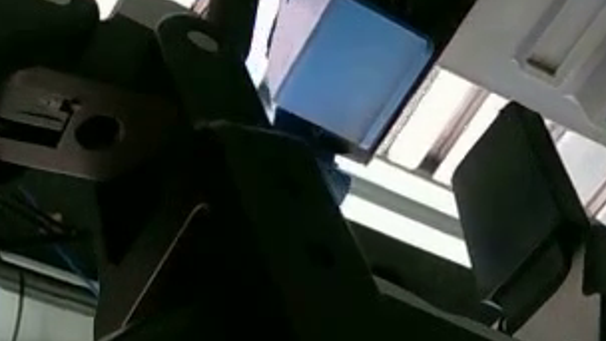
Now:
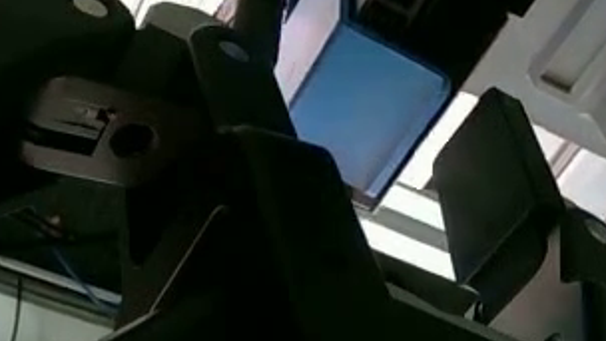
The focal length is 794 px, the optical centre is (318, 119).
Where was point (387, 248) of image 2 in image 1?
[379, 225]
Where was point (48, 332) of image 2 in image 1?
[51, 328]
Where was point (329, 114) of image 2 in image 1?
[327, 74]
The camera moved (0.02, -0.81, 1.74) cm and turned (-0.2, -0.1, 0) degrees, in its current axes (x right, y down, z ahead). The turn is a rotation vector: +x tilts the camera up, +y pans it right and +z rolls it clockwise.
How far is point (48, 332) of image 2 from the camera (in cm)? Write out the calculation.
Same point in image 1: (51, 328)
Lens distortion: small
Without the rotation = (51, 328) rotated by (0.2, 0.1, 0) degrees = (53, 325)
Shift in y = 325 − 332 = -7 px, too small to triangulate
Depth by eye ≈ 132.6 cm
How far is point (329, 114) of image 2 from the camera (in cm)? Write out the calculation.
Same point in image 1: (327, 74)
Lens distortion: small
Without the rotation = (327, 74) rotated by (0.2, 0.1, 0) degrees = (328, 71)
Shift in y = 71 − 114 = -43 px
Pixels from centre = 71 − 119 = -48 px
Depth = (focal length × move down − pixels from centre × move ahead) ÷ shift = (794 × (-0.81) − (-48) × 1.74) ÷ (-43) = (-643.14 − (-83.52)) ÷ (-43) = -559.62 ÷ (-43) = 13.0 cm
